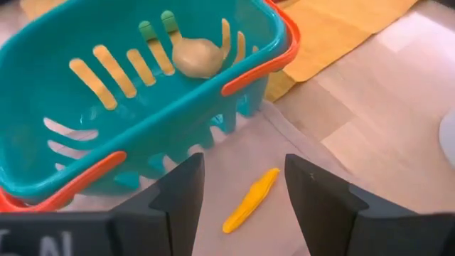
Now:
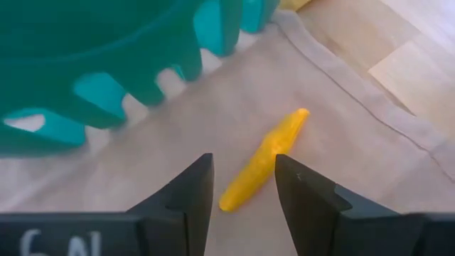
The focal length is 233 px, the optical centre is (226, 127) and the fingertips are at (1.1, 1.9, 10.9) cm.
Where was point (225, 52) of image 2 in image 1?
[228, 131]
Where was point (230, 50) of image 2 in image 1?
[232, 129]
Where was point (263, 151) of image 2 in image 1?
[250, 195]
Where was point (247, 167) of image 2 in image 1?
[240, 205]
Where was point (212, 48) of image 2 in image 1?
[220, 126]
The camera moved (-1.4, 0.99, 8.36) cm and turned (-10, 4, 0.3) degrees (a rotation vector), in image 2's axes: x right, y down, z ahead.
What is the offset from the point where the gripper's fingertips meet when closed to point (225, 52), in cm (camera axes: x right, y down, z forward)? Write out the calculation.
Match in image 1: (228, 131)
Lens distortion: small
Corrected for the turn = (228, 131) rotated by (10, -4, -0.3) degrees = (212, 90)
Disparity in y = 90 - 52 = 38 px
Pixels from centre = 90 - 127 = -37 px
Depth = (focal length · move down - pixels from centre · move ahead) / disparity = (233 · 0.99 - (-37) · 8.36) / 38 = (230.67 - (-309.32)) / 38 = 539.99 / 38 = 14.2 cm
Right of the camera = (x - centre x) · depth / focal length = (225 - 226) · 14.2 / 233 = -0.1 cm
Down from the camera = (y - centre y) · depth / focal length = (52 - 127) · 14.2 / 233 = -4.6 cm
Offset = (right, down, depth) - fingertips = (-0.1, -4.6, 14.2) - (1.1, 1.9, 10.9) = (-1.2, -6.5, 3.3) cm
Between the fingers? no
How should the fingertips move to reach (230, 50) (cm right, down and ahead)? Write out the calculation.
Match in image 1: (232, 129)
Lens distortion: small
Corrected for the turn = (232, 129) rotated by (10, -4, -0.3) degrees = (216, 88)
Disparity in y = 88 - 50 = 38 px
Pixels from centre = 88 - 127 = -39 px
Depth = (focal length · move down - pixels from centre · move ahead) / disparity = (233 · 0.99 - (-39) · 8.36) / 38 = (230.67 - (-326.04)) / 38 = 556.71 / 38 = 14.7 cm
Right of the camera = (x - centre x) · depth / focal length = (230 - 226) · 14.7 / 233 = 0.3 cm
Down from the camera = (y - centre y) · depth / focal length = (50 - 127) · 14.7 / 233 = -4.9 cm
Offset = (right, down, depth) - fingertips = (0.3, -4.9, 14.7) - (1.1, 1.9, 10.9) = (-0.8, -6.8, 3.8) cm
Between the fingers? no
